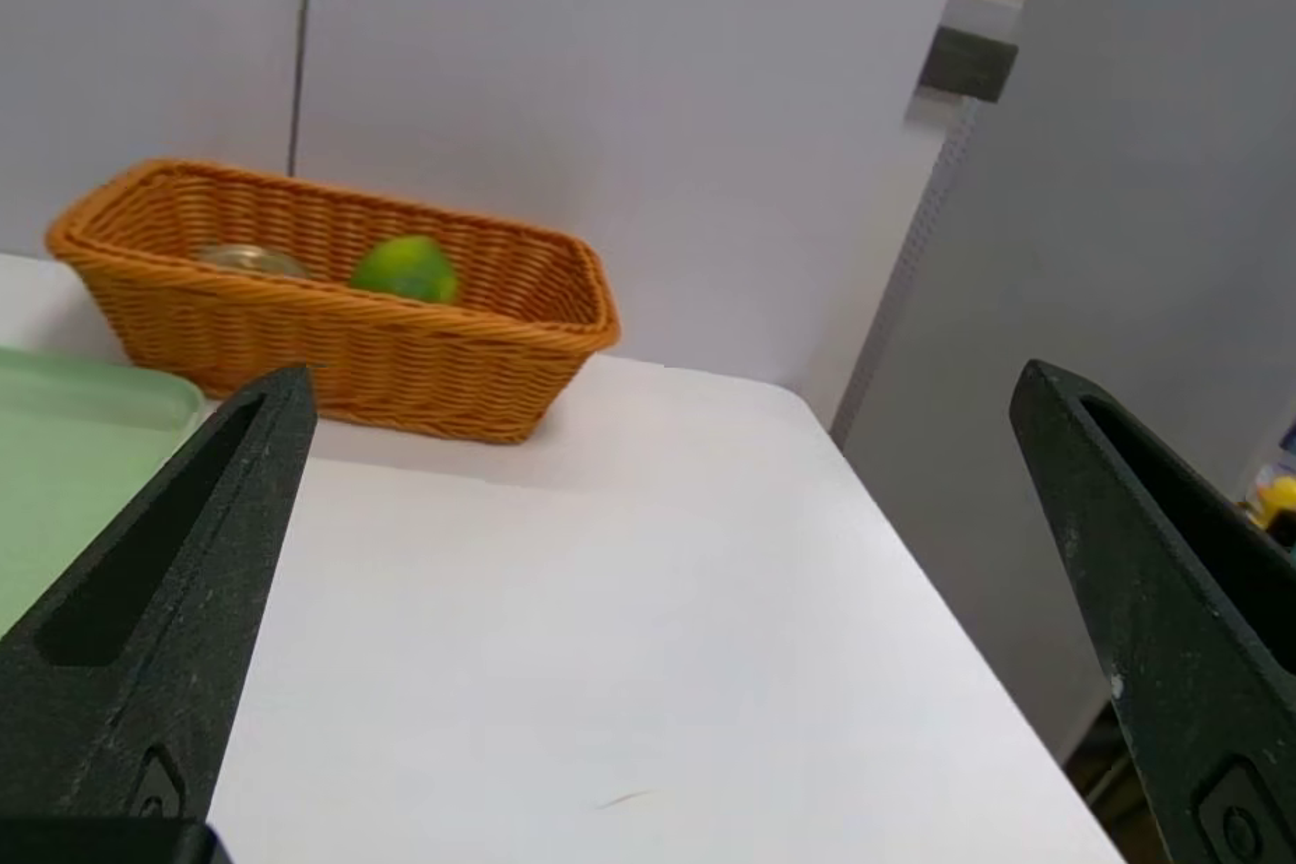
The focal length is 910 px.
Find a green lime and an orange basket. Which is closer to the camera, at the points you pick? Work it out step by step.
Green lime: at (403, 267), depth ~ 53.7 cm
Orange basket: at (435, 369), depth ~ 48.5 cm
Compare the depths: 48.5 < 53.7
Answer: orange basket
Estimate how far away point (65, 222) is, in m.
0.439
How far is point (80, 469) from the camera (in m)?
0.408
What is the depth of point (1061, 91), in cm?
86.7
